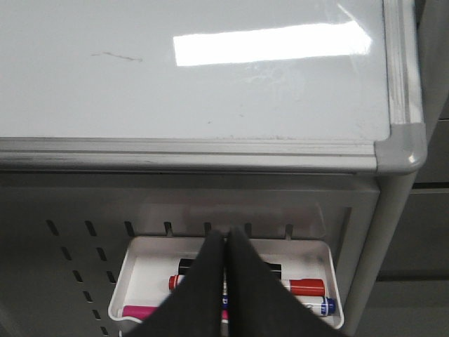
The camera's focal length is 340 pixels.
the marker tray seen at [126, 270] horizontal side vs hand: left
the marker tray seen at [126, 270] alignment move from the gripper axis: left 3.7 in, down 5.6 in
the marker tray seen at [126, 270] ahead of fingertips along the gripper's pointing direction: 6.8 in
